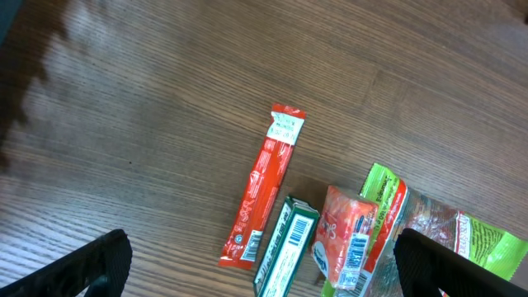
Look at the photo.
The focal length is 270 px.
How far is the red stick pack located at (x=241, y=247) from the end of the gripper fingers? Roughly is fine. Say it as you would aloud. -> six inches
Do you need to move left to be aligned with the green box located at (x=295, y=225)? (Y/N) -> N
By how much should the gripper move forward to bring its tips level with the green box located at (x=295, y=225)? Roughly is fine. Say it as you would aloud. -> four inches
